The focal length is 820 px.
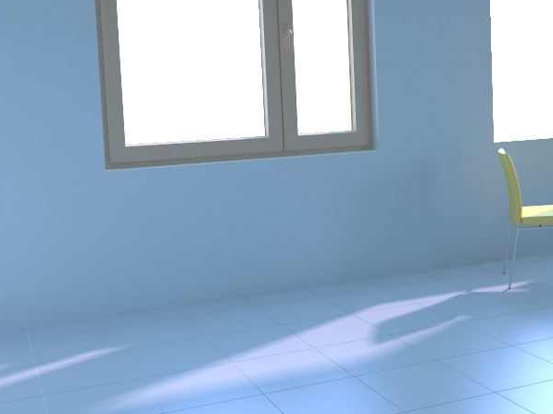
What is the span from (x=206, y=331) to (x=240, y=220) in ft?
2.34

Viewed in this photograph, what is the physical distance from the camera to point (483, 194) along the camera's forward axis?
476 cm

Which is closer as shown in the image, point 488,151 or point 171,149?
point 171,149

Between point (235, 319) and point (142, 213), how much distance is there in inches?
27.8

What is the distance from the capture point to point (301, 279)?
4.43 meters

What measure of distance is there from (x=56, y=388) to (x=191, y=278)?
1185 millimetres

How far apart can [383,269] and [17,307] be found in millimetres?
1913

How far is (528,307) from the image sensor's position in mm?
3820

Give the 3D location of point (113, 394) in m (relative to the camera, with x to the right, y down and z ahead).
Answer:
(-0.58, 0.67, 3.05)

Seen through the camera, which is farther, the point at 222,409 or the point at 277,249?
the point at 277,249

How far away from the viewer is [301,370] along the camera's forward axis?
10.4ft

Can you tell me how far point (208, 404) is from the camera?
2.88 metres

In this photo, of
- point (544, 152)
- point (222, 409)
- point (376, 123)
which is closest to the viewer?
point (222, 409)

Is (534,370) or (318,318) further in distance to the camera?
(318,318)

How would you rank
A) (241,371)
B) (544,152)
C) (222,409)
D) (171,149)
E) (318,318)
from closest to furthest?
(222,409) → (241,371) → (318,318) → (171,149) → (544,152)

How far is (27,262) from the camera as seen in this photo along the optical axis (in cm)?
394

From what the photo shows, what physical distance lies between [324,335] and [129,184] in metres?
1.23

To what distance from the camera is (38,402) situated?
301cm

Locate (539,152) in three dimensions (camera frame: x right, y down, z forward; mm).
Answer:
(1591, -328, 4869)

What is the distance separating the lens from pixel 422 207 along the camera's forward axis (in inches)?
182

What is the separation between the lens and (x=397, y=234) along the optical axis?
4.60 meters

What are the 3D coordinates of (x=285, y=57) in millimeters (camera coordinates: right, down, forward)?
(49, -788, 4311)

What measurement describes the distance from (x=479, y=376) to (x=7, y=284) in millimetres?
2207
